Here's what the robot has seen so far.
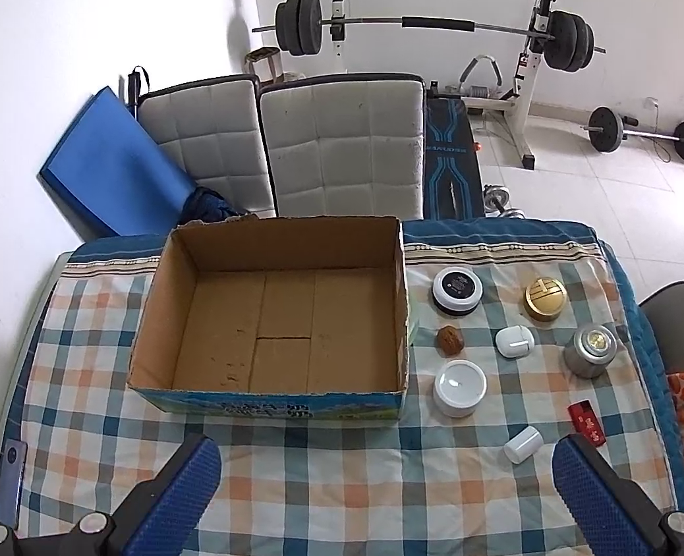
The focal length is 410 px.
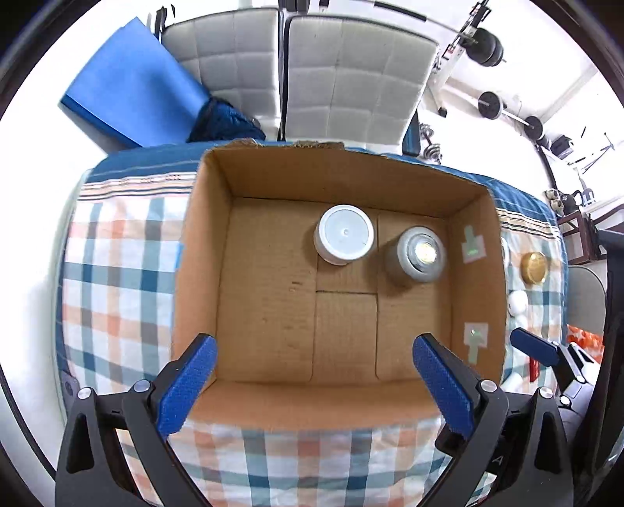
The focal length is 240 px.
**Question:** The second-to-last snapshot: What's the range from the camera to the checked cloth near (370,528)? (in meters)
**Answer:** approx. 0.399 m

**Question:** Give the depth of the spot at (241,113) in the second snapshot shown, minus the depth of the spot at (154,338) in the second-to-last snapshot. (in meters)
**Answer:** 0.162 m

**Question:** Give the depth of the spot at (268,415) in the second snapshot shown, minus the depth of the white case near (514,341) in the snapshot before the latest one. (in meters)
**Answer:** -0.338 m

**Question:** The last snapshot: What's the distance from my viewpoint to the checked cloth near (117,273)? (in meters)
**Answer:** approx. 0.266 m

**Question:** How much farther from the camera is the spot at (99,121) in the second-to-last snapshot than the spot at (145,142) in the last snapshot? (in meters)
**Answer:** 0.361 m

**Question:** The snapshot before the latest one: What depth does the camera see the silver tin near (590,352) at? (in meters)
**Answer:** approx. 0.466 m

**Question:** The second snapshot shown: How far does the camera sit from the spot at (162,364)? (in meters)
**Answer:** approx. 0.253 m

